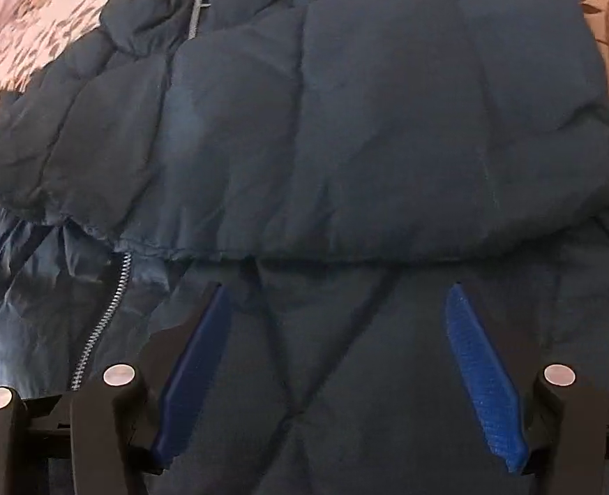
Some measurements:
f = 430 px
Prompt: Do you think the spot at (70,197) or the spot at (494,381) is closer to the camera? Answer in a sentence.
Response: It's the spot at (494,381).

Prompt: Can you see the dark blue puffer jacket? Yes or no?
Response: yes

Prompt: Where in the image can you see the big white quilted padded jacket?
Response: I can't find the big white quilted padded jacket in this picture.

